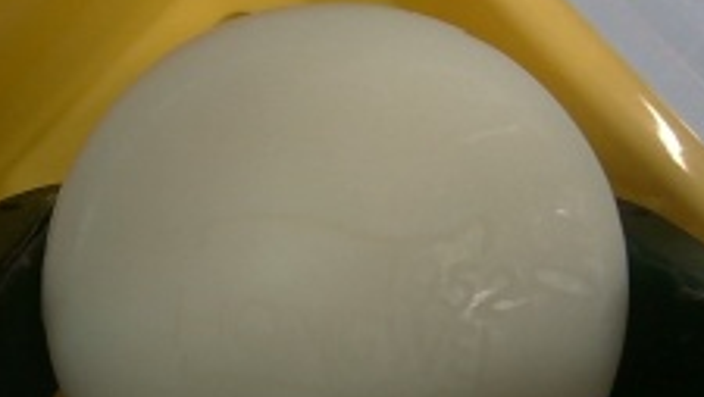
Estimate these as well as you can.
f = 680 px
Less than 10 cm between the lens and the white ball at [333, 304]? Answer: Yes.
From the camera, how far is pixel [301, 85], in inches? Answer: 2.7 in.
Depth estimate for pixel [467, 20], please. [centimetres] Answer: 8.6 cm.
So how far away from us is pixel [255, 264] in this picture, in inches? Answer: 2.6 in.
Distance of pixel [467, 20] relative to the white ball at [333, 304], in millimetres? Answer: 40 mm.
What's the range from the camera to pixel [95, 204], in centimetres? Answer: 7.0 cm.
